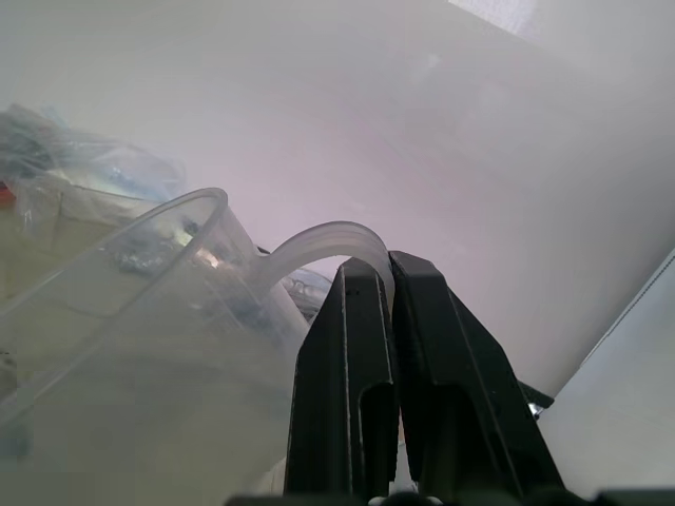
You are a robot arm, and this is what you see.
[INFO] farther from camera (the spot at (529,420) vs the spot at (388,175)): The spot at (388,175)
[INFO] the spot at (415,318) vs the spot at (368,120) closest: The spot at (415,318)
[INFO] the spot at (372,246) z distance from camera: 0.089m
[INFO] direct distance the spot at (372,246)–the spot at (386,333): 0.027m
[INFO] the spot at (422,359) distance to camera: 0.062m
